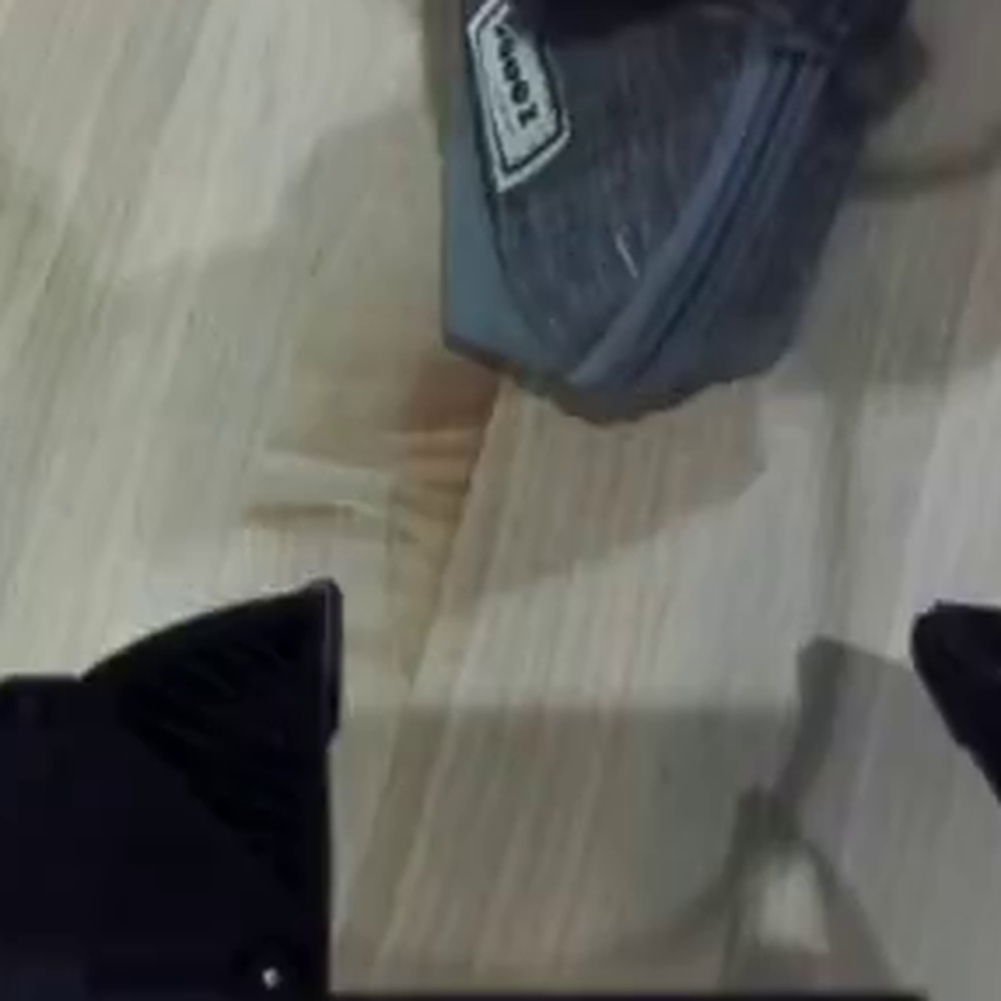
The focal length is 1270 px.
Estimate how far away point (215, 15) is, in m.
0.305
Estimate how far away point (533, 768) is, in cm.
26.6
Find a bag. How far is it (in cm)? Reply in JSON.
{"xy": [635, 208], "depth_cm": 22.3}
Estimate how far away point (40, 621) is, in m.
0.279
